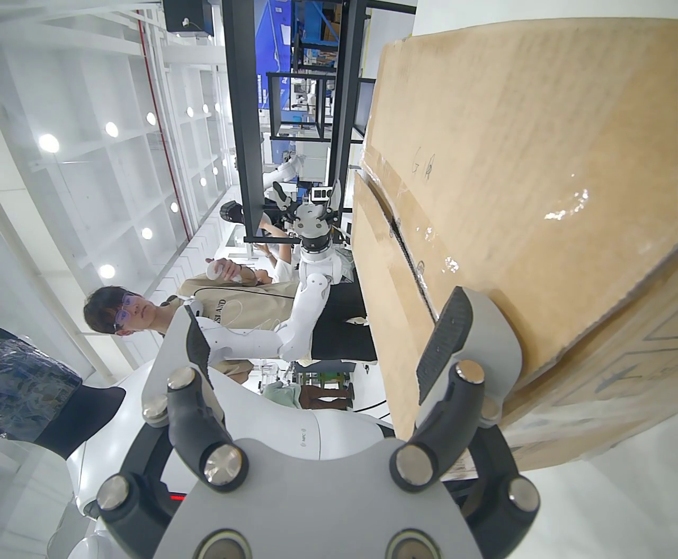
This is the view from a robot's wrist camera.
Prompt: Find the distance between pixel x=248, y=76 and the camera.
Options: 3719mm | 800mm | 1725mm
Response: 800mm

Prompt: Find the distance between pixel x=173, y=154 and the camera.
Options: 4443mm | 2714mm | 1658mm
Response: 4443mm

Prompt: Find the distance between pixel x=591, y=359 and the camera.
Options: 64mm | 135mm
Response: 64mm

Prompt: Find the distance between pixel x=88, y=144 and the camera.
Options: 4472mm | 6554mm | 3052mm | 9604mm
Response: 3052mm

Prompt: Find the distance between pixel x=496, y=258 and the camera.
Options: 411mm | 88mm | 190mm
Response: 88mm

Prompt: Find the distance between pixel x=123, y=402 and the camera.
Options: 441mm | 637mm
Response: 441mm

